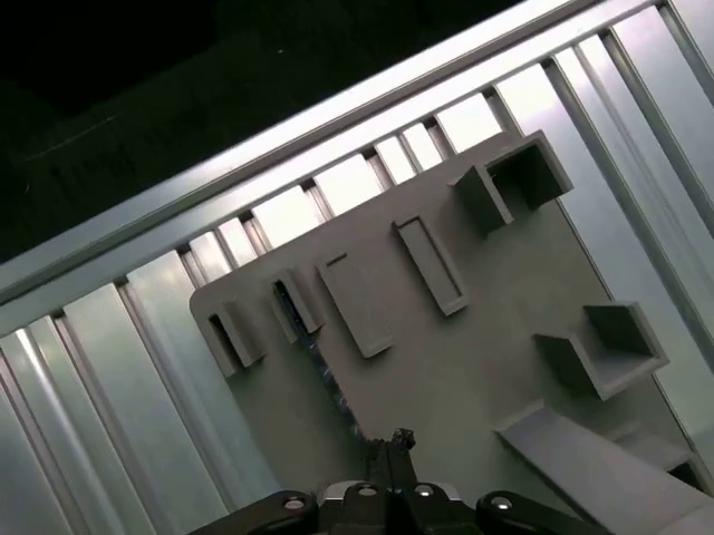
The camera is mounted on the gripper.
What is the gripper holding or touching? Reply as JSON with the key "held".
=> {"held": "thin dark strip"}
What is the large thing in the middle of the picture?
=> It is a flat grey board with raised slots and open box-shaped holders on it.
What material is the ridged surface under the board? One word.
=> Metal
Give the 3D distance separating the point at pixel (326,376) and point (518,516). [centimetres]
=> 13.9 cm
